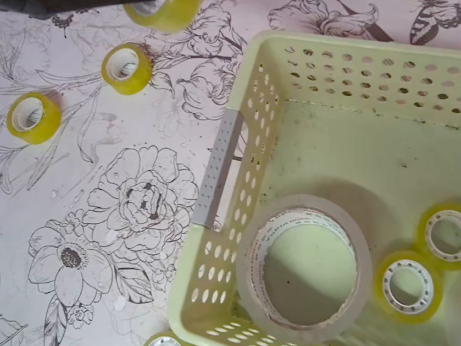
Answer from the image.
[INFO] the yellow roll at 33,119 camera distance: 39.9 cm
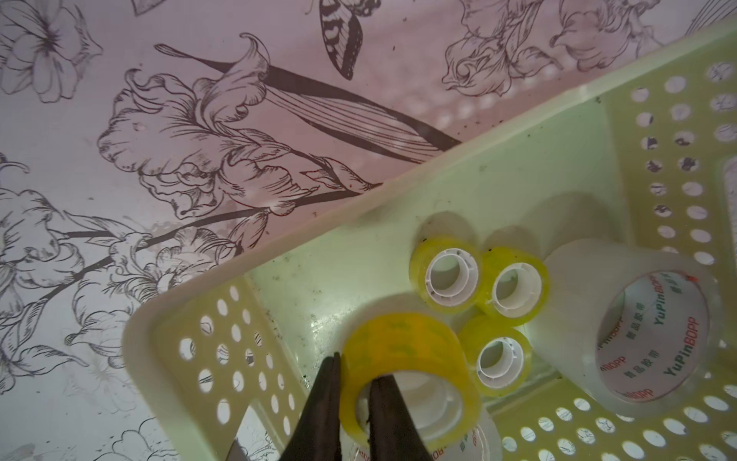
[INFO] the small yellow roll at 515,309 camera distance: 17.3 cm
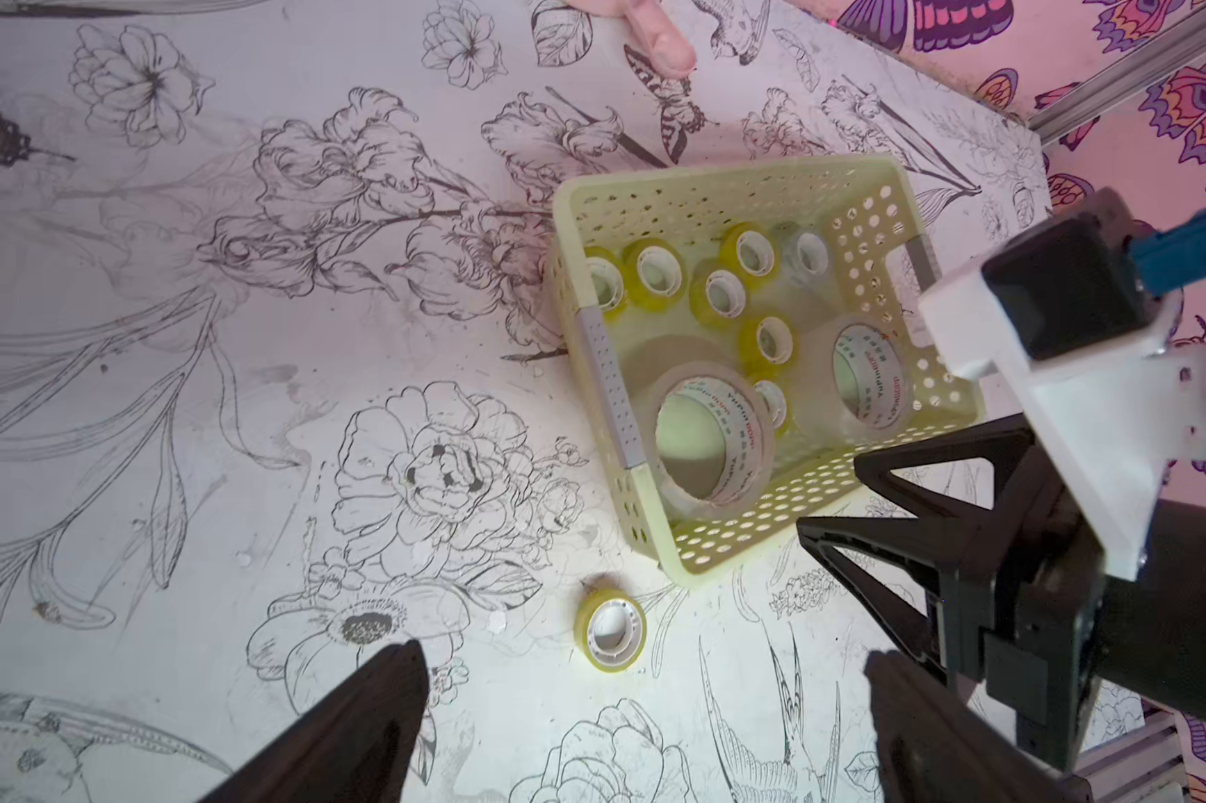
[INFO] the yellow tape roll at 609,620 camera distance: 29.5 cm
